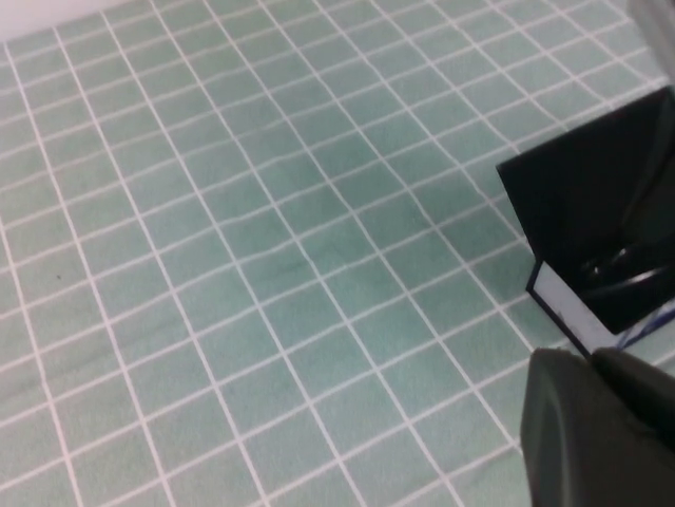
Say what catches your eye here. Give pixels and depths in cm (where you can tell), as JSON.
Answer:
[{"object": "glasses", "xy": [623, 270]}, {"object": "case", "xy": [571, 201], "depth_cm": 39.5}]

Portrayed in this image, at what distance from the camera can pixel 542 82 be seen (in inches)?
21.69

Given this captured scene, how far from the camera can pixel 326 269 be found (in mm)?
453

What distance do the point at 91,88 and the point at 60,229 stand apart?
0.519ft

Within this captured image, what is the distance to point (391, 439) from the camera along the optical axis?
0.382 metres

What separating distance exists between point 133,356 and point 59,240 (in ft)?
0.397

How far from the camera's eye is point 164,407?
40.1 centimetres

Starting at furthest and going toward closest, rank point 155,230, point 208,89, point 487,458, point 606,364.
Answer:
point 208,89, point 155,230, point 487,458, point 606,364

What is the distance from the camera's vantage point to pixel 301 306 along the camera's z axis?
43.7cm

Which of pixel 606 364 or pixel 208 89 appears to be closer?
pixel 606 364

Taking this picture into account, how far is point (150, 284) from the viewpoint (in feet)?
1.486

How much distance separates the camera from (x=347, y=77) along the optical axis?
0.567m

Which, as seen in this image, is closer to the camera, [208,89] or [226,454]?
[226,454]

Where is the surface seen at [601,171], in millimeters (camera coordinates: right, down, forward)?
(160, -58, 386)

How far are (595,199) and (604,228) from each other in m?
0.022

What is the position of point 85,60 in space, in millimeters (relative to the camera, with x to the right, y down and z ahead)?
(-229, -191, 595)

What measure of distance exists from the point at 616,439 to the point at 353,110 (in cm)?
48.7

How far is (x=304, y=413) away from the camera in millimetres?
394
